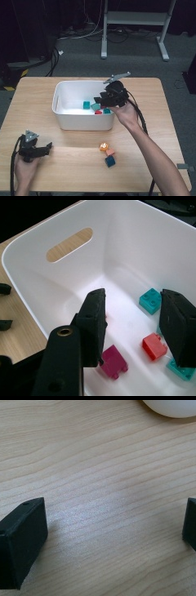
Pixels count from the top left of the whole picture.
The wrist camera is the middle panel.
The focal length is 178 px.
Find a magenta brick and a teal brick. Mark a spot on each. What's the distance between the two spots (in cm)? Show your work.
Magenta brick: pixel (114, 361), depth: about 24.8 cm
Teal brick: pixel (151, 300), depth: about 28.6 cm
Offset in the image plane: about 10.3 cm
Depth offset = 28.6 - 24.8 = 3.8 cm
Total distance = sqrt(offset in the image plane^2 + depth offset^2) = sqrt(10.3^2 + 3.8^2) = 11.0 cm
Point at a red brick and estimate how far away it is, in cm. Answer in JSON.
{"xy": [154, 346], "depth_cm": 25.1}
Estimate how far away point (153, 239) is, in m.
0.252
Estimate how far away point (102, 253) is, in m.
0.322
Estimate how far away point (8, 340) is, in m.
0.307
